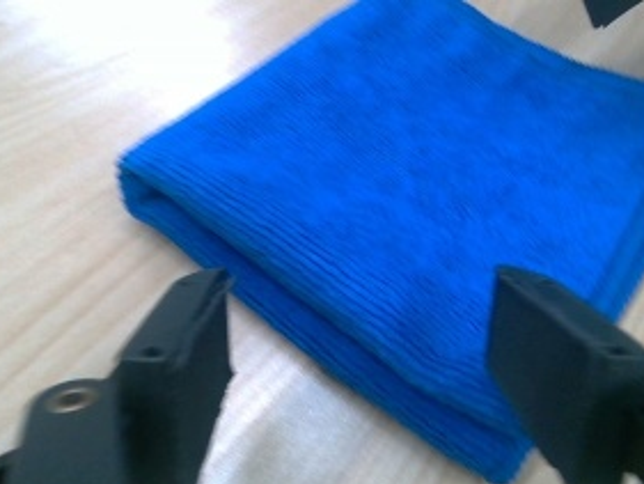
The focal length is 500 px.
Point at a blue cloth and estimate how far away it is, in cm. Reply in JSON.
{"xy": [422, 154], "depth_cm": 16.6}
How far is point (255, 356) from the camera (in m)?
0.15
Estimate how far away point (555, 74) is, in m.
0.19
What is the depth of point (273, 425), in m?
0.14
